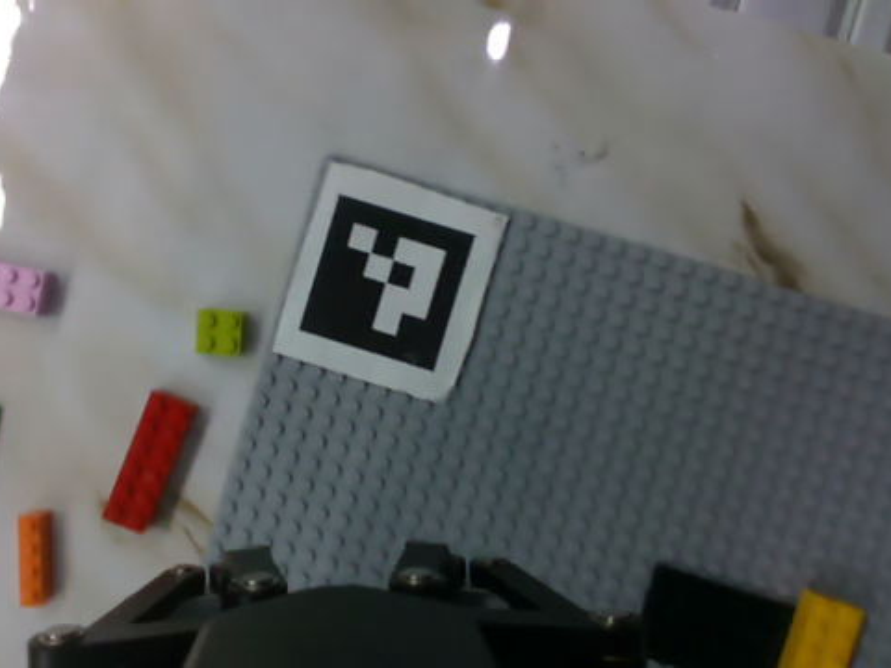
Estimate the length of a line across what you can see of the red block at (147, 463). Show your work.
Real span: about 4.8 cm
Edge pixels: (123, 525), (174, 397)
Span in pixels = sqrt((174 - 123)^2 + (525 - 397)^2) = 138 px
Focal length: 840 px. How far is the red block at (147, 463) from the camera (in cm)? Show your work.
Distance = focal length * real span / span in pixels = 840 * 4.8 / 138 = 29.2 cm
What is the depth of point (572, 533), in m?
0.294
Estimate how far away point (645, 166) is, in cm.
29.3
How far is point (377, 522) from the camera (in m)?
0.297
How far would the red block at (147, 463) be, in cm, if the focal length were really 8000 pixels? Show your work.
Distance = focal length * real span / span in pixels = 8000 * 4.8 / 138 = 278.3 cm
